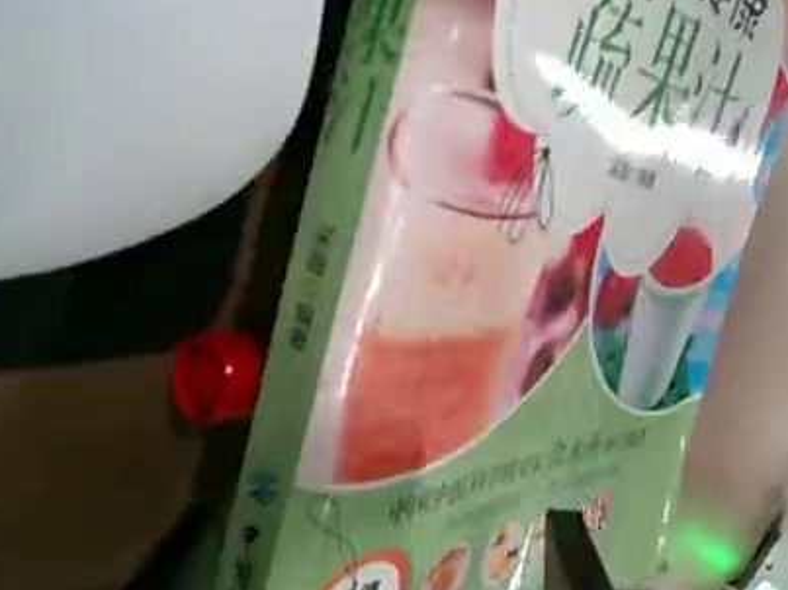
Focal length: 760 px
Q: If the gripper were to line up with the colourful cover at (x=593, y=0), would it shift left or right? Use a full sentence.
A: To center on the colourful cover, the arm must translate right.
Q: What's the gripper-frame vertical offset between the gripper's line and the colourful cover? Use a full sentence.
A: Measured in the wrist cam image, the colourful cover's vertical distance from the end effector's aim line is 4.1 in up.
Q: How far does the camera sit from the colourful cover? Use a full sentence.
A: In this image, the depth of the colourful cover is roughly 5.5 in.
